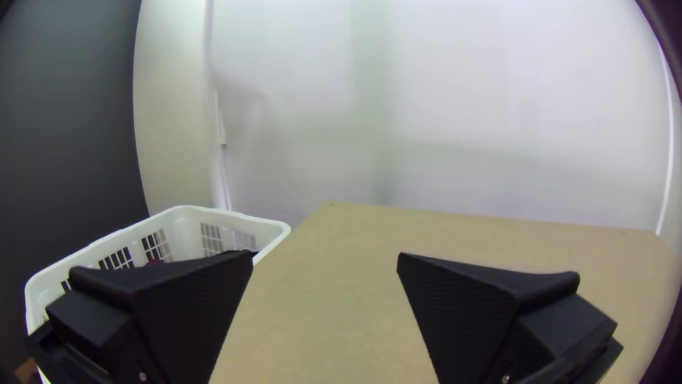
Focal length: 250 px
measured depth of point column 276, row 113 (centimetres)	64.9
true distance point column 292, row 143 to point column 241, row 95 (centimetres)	22.1
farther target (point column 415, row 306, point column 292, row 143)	point column 292, row 143
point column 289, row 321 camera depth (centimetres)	24.9
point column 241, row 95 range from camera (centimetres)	65.9
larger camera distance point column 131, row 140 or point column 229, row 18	point column 131, row 140
